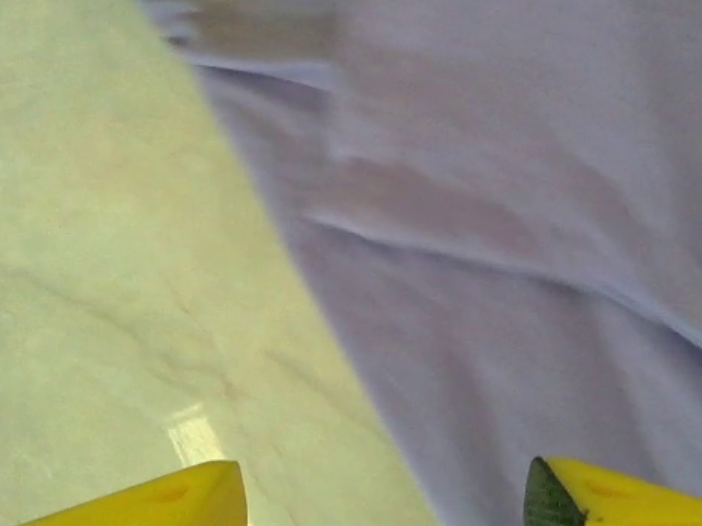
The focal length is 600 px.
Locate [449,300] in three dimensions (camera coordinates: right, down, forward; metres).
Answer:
(0.031, 0.012, 0.185)

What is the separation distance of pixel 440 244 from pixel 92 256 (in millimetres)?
128

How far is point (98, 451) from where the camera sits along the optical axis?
201 millimetres

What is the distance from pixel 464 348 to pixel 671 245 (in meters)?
0.069

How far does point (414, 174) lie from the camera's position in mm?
199

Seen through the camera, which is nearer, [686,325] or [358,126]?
[686,325]

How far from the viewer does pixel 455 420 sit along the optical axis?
0.573ft

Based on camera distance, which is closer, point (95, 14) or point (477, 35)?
point (477, 35)

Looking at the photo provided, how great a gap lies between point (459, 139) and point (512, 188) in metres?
0.025

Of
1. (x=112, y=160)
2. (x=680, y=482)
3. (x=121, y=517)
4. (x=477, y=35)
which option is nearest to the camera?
(x=121, y=517)

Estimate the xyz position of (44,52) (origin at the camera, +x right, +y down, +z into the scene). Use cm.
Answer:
(-13.0, -8.9, 25.6)

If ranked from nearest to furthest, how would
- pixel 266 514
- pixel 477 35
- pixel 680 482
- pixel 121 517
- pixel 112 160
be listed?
pixel 121 517 → pixel 680 482 → pixel 266 514 → pixel 477 35 → pixel 112 160

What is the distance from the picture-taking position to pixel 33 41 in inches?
10.21

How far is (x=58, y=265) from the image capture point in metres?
0.225

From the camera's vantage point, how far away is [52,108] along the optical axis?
247mm

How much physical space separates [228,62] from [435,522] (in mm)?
178

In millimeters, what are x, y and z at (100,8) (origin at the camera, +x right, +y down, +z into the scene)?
(-106, -108, 255)

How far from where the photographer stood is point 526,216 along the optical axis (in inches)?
7.30

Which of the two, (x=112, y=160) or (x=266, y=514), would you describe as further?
(x=112, y=160)

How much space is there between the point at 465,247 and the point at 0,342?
17.2 centimetres

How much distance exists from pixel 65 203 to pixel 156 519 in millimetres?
188

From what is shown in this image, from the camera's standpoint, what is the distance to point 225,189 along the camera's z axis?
216 millimetres

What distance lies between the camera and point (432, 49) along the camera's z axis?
21.0cm
